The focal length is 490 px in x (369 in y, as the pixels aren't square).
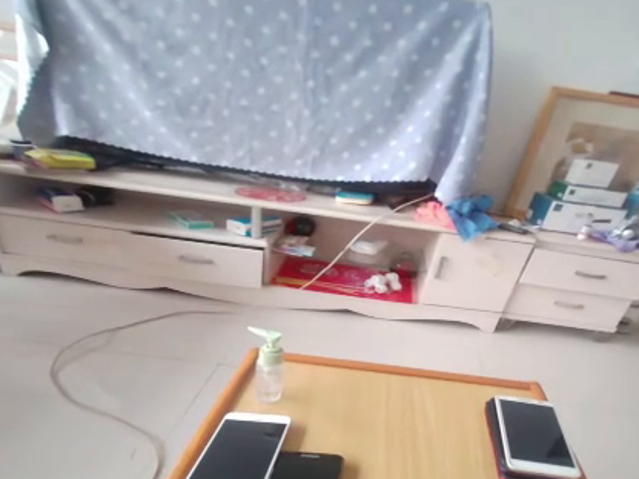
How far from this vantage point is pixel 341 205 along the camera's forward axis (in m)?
1.82

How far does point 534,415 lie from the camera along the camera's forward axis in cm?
53.1

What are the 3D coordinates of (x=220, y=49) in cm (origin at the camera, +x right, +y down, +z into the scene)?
(-27.7, -71.3, 171.4)

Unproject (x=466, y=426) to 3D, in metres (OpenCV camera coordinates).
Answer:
(0.181, 0.305, 0.543)

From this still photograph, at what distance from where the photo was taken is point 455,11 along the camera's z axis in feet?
5.22

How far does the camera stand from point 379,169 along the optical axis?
176.7cm

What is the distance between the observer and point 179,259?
1847 millimetres

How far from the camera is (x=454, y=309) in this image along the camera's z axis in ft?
5.78

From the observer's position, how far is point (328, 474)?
0.43m

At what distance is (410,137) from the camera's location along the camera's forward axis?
5.595 ft

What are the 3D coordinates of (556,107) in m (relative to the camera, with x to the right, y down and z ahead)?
(0.841, -0.604, 1.836)

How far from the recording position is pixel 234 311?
5.828ft
